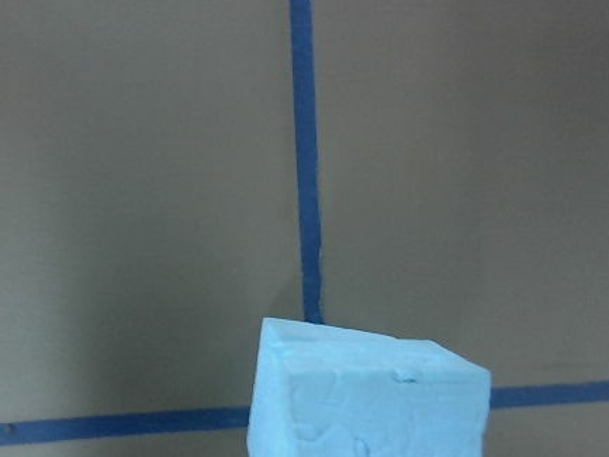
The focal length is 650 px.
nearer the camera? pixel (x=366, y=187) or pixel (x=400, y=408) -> Should be pixel (x=400, y=408).
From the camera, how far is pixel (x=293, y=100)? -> Maybe 295 millimetres.
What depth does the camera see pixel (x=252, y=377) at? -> 294 millimetres, roughly.
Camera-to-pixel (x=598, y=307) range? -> About 314 millimetres.
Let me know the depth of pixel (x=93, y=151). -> That's 284 millimetres.
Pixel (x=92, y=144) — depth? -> That's 284 millimetres.
